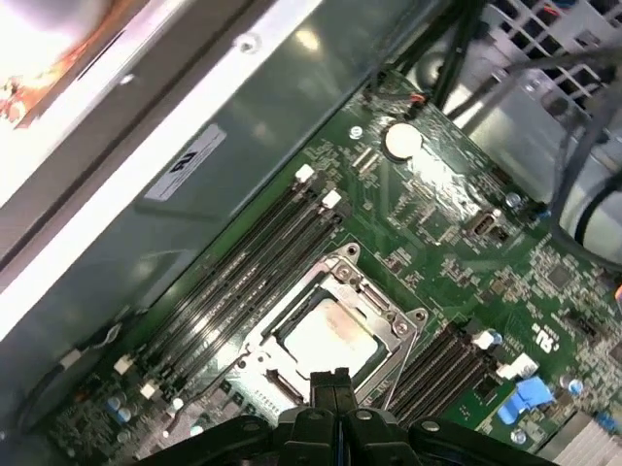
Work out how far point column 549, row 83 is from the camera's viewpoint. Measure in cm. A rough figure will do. 23 cm.
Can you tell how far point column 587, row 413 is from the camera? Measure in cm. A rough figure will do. 23 cm.
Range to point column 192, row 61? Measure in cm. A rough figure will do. 8 cm.
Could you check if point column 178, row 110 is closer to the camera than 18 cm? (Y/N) Y.
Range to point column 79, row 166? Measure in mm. 78 mm.
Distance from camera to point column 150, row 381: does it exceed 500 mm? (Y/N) N.
